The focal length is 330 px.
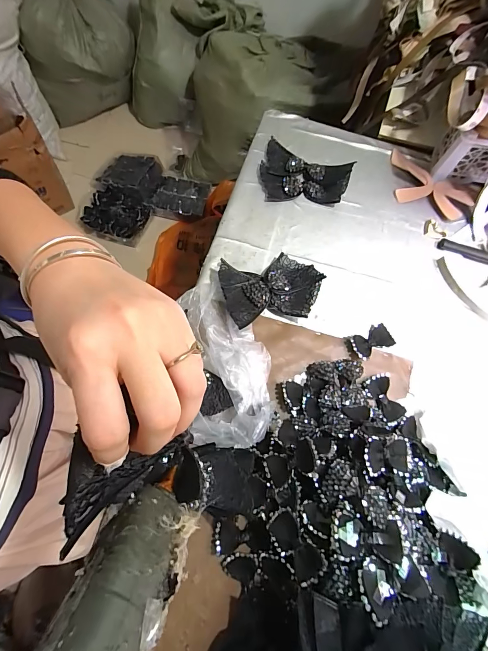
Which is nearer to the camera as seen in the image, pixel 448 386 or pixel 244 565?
pixel 244 565

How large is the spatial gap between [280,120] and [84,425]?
88.3 cm

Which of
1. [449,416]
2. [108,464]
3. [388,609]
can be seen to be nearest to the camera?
[108,464]

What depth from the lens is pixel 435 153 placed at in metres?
0.814

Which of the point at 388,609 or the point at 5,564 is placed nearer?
the point at 5,564

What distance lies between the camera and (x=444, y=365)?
687mm

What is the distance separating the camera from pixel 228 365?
1.950 feet

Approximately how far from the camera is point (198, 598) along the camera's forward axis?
1.776 feet

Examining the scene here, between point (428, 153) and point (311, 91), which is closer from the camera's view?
point (428, 153)

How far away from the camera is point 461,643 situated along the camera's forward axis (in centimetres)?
45.2

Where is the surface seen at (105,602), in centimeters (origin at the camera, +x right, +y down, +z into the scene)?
(-6.0, 11.8, 14.2)

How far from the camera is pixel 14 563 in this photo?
1.185ft

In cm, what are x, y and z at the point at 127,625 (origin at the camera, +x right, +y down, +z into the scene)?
(-5.0, 12.6, 14.1)

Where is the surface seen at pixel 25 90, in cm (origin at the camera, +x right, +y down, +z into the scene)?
(-90.7, -97.5, 126.5)

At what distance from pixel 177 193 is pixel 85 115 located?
0.678 m

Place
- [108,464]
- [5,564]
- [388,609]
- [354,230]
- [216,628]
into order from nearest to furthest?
[108,464], [5,564], [388,609], [216,628], [354,230]

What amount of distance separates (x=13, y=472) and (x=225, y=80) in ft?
4.615

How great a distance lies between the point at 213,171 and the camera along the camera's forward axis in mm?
1483

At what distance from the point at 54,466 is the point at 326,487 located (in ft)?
1.209

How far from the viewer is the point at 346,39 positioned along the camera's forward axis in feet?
4.566

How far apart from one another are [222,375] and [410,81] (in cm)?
89.2

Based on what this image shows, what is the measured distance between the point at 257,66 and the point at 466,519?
4.776 feet

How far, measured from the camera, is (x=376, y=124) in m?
0.882
